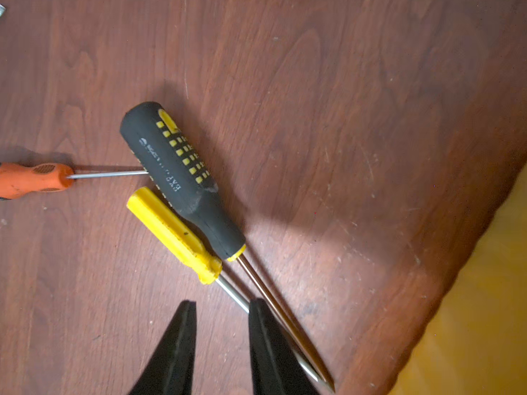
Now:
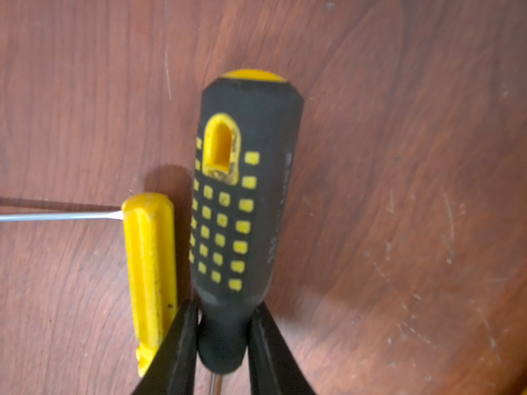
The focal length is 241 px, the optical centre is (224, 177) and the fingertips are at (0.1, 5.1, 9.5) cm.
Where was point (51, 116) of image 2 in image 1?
[122, 113]
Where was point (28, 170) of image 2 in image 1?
[108, 147]
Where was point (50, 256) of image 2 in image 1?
[117, 201]
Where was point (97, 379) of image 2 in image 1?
[142, 290]
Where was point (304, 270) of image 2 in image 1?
[274, 205]
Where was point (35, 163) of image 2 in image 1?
[112, 142]
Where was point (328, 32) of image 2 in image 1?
[275, 53]
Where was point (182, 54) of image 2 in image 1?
[194, 73]
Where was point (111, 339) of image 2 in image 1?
[151, 260]
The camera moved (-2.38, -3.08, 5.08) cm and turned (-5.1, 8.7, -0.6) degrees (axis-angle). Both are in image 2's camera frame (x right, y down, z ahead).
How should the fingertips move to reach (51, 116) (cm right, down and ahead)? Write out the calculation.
In image 1: (122, 113)
Lens distortion: small, but non-square pixels can throw off triangulation
Depth by eye ~ 8.7 cm
Right of the camera = (x - centre x) * depth / focal length = (51 - 224) * 8.7 / 241 = -6.2 cm
Down from the camera = (y - centre y) * depth / focal length = (116 - 177) * 8.7 / 241 = -2.2 cm
From the fingertips = (right, down, depth) - fingertips = (-6.2, -2.2, 8.7) - (0.1, 5.1, 9.5) = (-6.3, -7.3, -0.8) cm
Between the fingers? no
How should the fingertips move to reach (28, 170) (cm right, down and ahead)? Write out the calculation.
In image 1: (108, 147)
Lens distortion: small
With the camera's turn undone = (108, 147) rotated by (5.1, -8.7, 0.6) degrees = (57, 119)
Disparity in y = 119 - 170 = -51 px
Pixels from centre = 119 - 177 = -58 px
Depth = (focal length * move down - pixels from centre * move ahead) / disparity = (241 * (-3.08) - (-58) * 5.08) / (-51) = (-742.28 - (-294.64)) / (-51) = -447.64 / (-51) = 8.8 cm
Right of the camera = (x - centre x) * depth / focal length = (28 - 224) * 8.8 / 241 = -7.2 cm
Down from the camera = (y - centre y) * depth / focal length = (170 - 177) * 8.8 / 241 = -0.3 cm
From the fingertips = (right, down, depth) - fingertips = (-7.2, -0.3, 8.8) - (0.1, 5.1, 9.5) = (-7.3, -5.4, -0.7) cm
Between the fingers? no
